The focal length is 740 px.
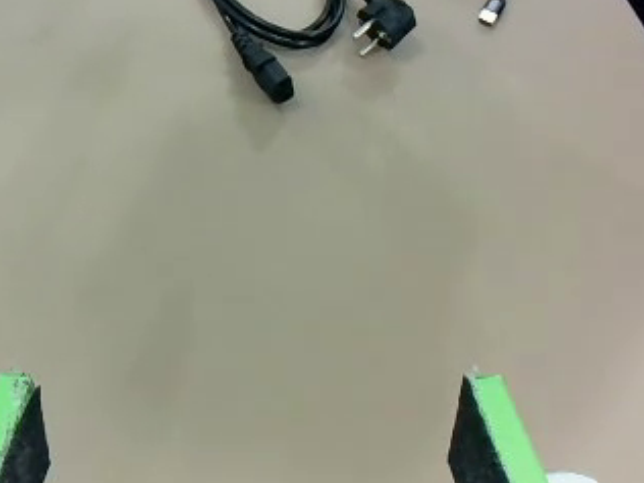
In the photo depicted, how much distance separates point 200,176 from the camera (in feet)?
1.474

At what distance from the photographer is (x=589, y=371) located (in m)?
0.447

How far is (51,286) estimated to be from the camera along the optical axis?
399 millimetres

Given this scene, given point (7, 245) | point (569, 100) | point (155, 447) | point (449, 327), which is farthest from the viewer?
point (569, 100)

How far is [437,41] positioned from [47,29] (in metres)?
0.287

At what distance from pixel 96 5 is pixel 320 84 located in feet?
0.565

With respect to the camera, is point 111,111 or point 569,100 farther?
point 569,100

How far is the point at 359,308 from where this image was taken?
1.423 ft

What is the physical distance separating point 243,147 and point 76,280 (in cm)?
13.7

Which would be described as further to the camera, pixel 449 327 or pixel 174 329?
pixel 449 327

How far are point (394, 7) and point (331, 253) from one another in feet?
0.617

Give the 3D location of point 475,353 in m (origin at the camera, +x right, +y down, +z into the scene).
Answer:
(0.094, 0.068, 0.437)

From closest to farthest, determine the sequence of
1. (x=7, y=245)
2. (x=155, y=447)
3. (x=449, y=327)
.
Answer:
(x=155, y=447)
(x=7, y=245)
(x=449, y=327)

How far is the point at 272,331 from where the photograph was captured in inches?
16.41

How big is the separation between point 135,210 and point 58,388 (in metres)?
0.117

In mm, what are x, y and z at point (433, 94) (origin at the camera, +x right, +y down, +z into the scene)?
(81, -104, 514)

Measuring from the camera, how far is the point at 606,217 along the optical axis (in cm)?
50.2

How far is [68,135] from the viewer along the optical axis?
1.450ft

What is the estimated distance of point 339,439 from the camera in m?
0.398

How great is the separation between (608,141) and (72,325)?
40.5 centimetres

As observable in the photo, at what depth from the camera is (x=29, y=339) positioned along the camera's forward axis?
38.4cm

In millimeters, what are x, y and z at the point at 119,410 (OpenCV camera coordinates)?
(-108, 93, 379)

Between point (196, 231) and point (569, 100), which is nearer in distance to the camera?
point (196, 231)
